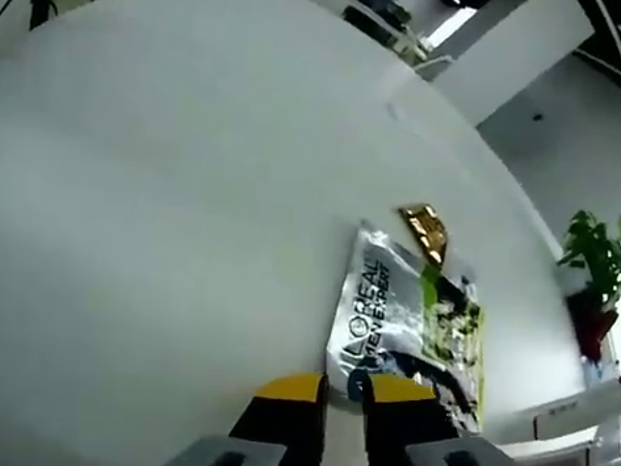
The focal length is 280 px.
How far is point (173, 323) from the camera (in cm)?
9.6
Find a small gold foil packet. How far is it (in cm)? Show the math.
Pixel: (423, 221)
Edges: (414, 205), (444, 257)
Apparent size = √((444 − 414)² + (257 − 205)²) = 60 px
Real size ≈ 5.7 cm
Distance from the camera = focal length × real size ÷ apparent size = 280 × 5.7 ÷ 60 = 26.6 cm
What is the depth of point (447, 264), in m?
0.243
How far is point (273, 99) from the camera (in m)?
0.212
